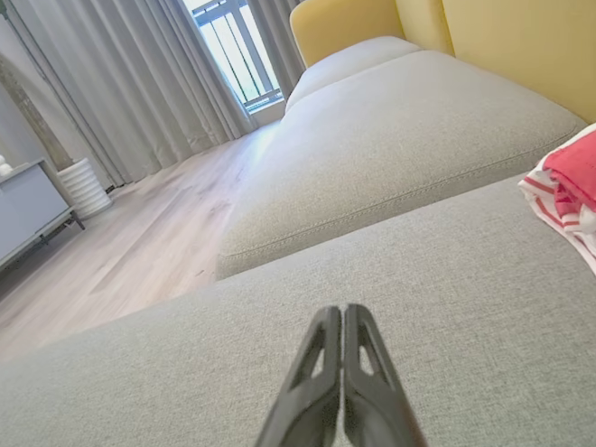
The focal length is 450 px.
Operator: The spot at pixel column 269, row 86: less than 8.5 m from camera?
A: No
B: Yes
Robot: B
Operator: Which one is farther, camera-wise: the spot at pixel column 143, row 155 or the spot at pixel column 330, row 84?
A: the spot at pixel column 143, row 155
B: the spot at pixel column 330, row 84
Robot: A
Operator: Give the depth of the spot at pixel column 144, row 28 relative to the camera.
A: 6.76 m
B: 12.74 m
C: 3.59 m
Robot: C
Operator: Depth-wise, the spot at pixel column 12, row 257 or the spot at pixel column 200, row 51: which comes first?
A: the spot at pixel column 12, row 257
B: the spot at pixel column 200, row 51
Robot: A
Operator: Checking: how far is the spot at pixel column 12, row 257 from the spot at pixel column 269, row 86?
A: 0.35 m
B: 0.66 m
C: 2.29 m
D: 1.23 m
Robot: C
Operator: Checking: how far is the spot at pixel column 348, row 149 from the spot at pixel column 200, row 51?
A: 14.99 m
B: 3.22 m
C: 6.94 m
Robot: B
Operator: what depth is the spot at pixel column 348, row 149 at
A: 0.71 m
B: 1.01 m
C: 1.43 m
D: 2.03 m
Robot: A
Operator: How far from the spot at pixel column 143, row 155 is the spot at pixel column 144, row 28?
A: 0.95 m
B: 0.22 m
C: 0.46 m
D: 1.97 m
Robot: A
